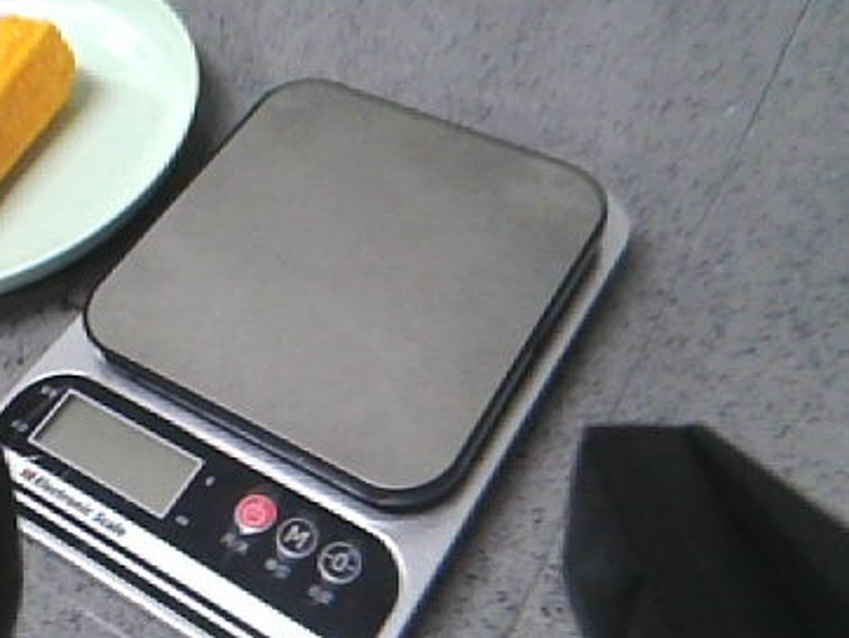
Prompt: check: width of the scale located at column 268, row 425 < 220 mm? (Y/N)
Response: Y

